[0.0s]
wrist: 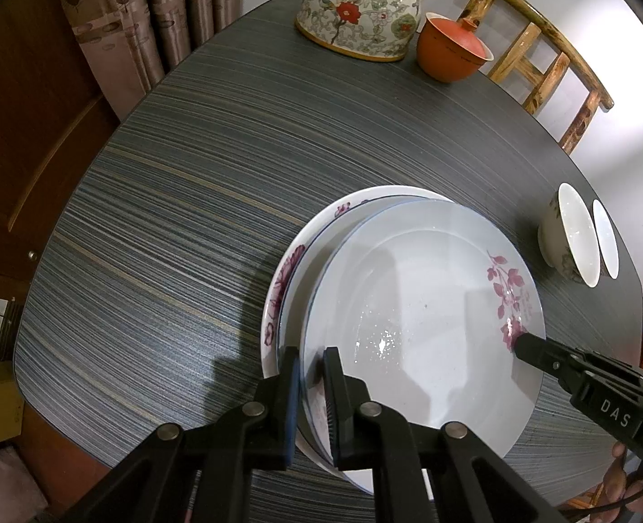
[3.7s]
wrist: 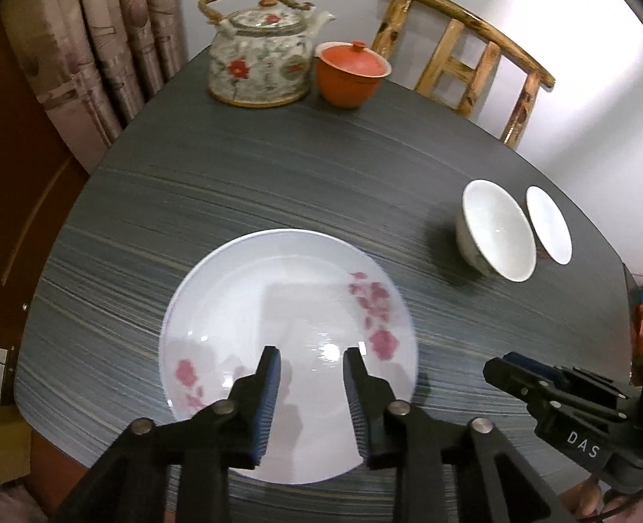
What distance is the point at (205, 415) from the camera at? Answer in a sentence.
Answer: It's about 0.069 metres away.
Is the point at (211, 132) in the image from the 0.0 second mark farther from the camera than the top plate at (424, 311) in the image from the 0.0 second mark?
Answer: yes
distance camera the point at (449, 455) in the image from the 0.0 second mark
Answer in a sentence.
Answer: The depth is 0.054 metres.
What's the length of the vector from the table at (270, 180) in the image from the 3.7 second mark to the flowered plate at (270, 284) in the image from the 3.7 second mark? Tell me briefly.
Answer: Roughly 0.110 metres in a straight line.
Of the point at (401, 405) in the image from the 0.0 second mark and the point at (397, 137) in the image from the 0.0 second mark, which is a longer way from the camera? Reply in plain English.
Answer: Looks like the point at (397, 137) in the image from the 0.0 second mark.
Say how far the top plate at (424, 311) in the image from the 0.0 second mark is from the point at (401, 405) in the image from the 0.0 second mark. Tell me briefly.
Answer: Best guess: 0.056 metres.
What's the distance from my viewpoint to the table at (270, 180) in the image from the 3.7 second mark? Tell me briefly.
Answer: Looks like 0.260 metres.
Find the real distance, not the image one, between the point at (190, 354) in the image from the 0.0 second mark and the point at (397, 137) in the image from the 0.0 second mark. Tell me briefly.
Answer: About 0.232 metres apart.
